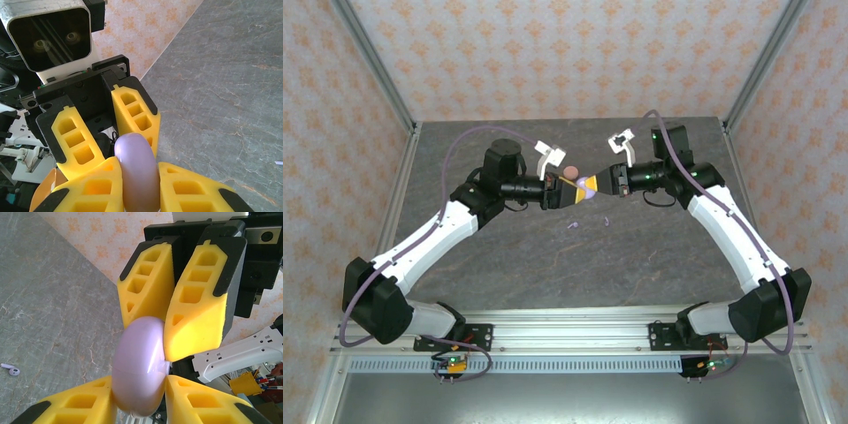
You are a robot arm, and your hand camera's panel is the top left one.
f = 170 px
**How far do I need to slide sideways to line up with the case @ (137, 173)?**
left 0.1 inches

